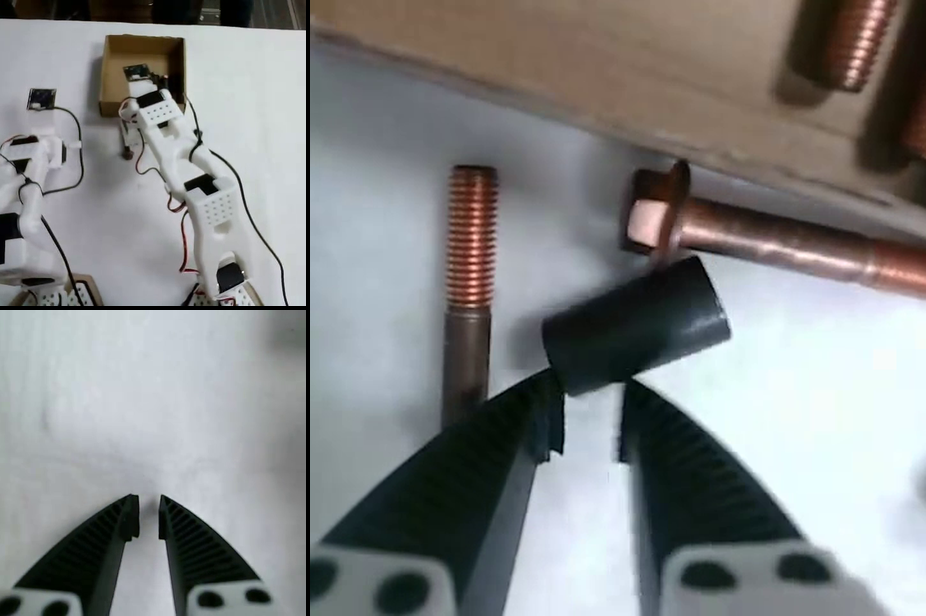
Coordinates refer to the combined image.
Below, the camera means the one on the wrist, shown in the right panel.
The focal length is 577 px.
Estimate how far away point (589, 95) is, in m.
0.113
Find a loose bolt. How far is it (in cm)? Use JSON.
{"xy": [469, 276], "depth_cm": 11.6}
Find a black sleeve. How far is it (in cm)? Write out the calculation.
Pixel: (637, 324)
Edges: (549, 361), (716, 294)
Apparent size = √((716 - 549)² + (361 - 294)²) = 180 px
Real size ≈ 3.7 cm
Depth = focal length · real size / apparent size = 577 · 3.7 / 180 = 11.9 cm
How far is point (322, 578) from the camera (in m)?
0.073
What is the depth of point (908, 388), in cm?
12.7
